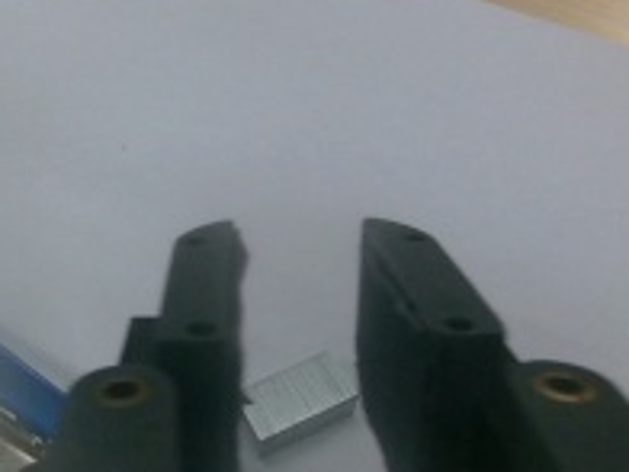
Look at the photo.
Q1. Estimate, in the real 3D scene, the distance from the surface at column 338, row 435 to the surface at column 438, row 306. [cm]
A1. 8.4 cm

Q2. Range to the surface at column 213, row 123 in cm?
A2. 21.4 cm

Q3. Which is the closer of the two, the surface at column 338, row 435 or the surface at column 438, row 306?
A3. The surface at column 438, row 306

